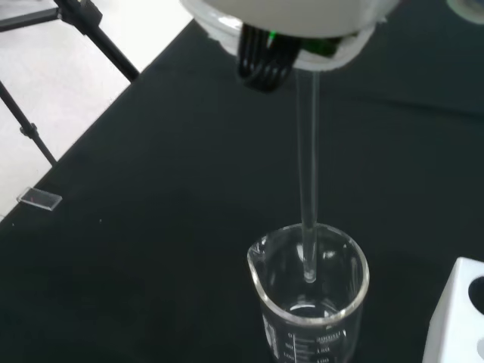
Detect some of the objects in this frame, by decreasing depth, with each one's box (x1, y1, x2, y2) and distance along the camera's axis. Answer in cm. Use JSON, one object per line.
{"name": "black tripod", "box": [0, 0, 139, 165], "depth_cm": 58.2}
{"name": "clear plastic piece", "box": [17, 188, 62, 211], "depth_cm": 47.1}
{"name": "glass beaker", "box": [247, 224, 369, 363], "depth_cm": 25.1}
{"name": "white rack with holes", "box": [424, 258, 484, 363], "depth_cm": 24.9}

